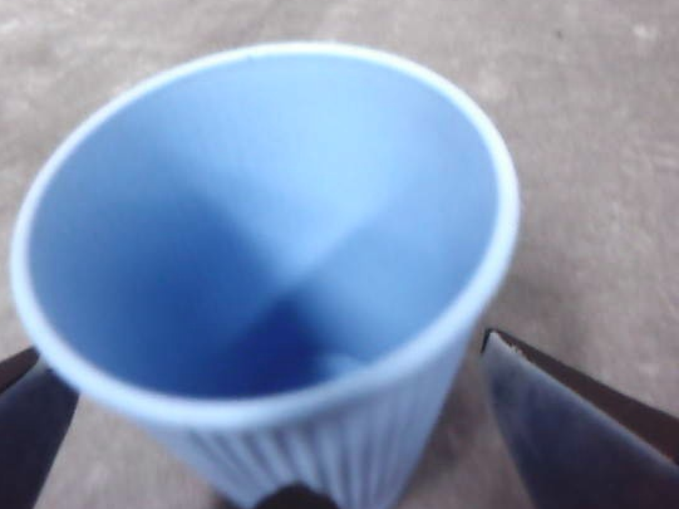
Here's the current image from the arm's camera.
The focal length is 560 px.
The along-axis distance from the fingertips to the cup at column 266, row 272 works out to 28 mm.
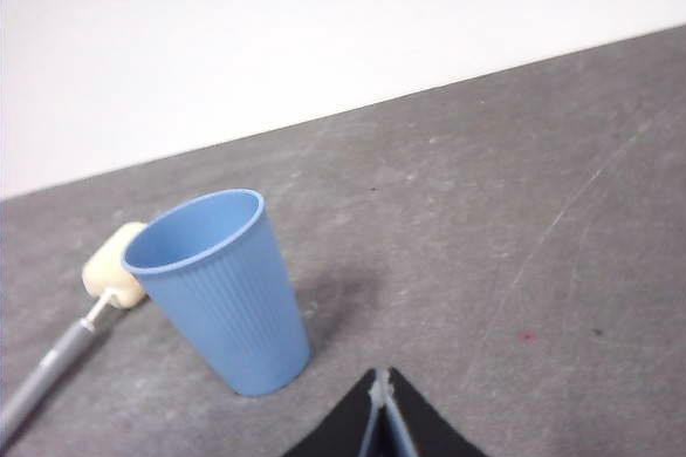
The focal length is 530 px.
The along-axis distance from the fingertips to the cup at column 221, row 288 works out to 136 mm.
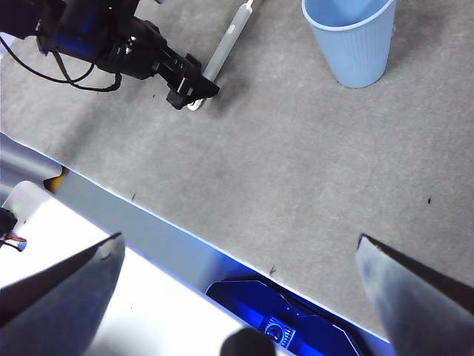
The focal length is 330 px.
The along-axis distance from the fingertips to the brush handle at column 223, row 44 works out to 375 mm.
